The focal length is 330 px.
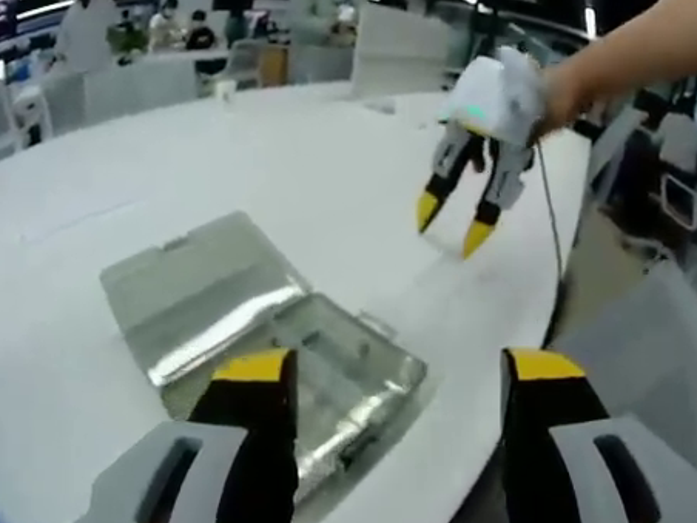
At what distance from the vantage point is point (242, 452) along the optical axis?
2.47 inches

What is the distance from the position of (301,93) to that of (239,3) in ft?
9.455

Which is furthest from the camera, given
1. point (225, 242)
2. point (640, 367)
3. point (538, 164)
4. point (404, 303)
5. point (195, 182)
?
point (538, 164)

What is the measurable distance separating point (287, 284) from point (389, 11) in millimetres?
1185

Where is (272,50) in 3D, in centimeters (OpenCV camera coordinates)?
(-82.2, -201.8, 267.8)

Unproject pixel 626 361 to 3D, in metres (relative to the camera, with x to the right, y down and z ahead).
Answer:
(0.218, 0.094, 0.186)

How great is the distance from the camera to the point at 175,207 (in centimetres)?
44.6

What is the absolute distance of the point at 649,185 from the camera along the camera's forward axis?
1789mm

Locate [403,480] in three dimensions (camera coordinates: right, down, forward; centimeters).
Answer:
(3.3, 16.5, 20.2)

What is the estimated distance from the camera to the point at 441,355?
29.6 centimetres

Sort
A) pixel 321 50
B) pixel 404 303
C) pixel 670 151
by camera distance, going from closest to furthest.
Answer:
pixel 404 303, pixel 321 50, pixel 670 151

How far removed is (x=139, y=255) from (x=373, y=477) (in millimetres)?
262

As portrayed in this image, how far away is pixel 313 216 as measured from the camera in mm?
465

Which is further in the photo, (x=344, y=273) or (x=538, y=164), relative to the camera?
(x=538, y=164)

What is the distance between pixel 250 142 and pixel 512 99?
0.607 metres

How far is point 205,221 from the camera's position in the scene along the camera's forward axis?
0.428 m

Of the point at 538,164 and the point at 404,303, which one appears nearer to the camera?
the point at 404,303

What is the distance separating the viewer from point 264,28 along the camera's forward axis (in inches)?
124.67

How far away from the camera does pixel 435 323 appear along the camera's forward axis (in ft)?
1.077

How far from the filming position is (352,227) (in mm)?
452

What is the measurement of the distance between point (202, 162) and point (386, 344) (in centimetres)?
52.1

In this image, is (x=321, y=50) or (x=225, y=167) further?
(x=321, y=50)

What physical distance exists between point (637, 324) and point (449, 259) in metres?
0.255
